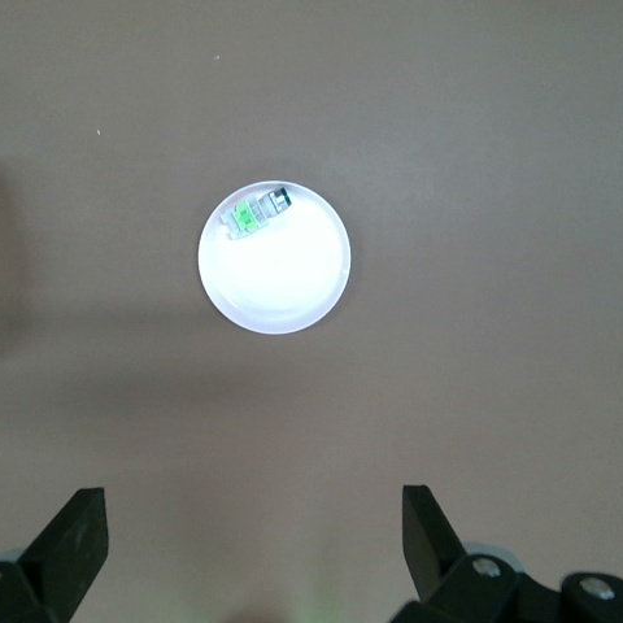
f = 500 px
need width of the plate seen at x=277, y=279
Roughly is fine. 18 centimetres
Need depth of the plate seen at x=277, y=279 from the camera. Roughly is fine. 63 centimetres
